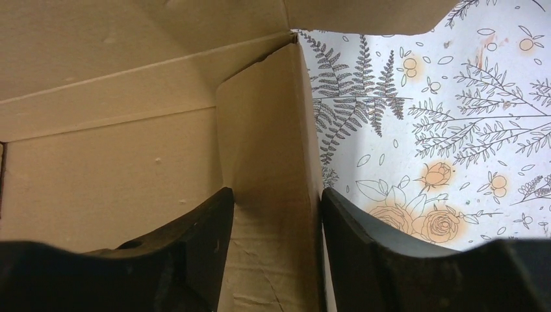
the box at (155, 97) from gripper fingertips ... 0.10 metres
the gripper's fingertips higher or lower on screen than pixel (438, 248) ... higher
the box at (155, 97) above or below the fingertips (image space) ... above
